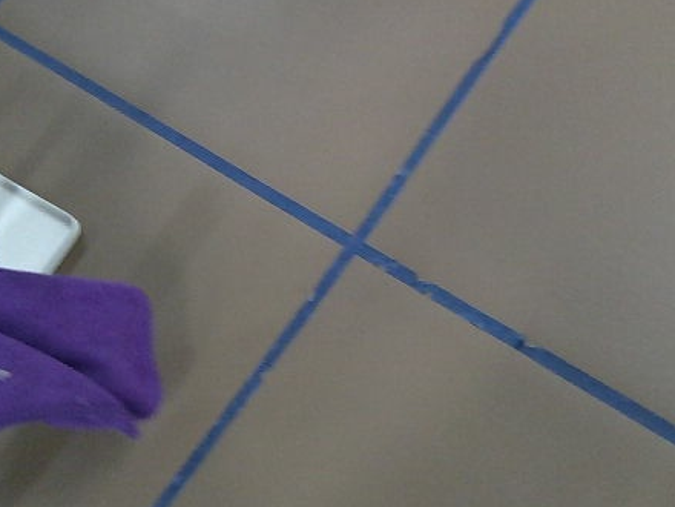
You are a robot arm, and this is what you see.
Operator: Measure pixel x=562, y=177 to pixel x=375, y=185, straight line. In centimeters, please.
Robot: About 12.4 cm
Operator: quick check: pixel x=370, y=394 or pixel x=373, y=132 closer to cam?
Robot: Pixel x=370, y=394
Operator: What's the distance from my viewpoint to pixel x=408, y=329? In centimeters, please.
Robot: About 44.7 cm
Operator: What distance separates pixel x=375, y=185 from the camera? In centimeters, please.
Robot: About 48.9 cm
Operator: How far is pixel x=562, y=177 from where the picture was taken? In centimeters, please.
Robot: About 46.4 cm
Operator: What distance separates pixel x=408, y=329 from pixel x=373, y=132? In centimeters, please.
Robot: About 14.7 cm
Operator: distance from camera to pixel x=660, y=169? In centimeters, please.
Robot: About 45.3 cm
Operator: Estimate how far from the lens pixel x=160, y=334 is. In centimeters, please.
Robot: About 48.0 cm
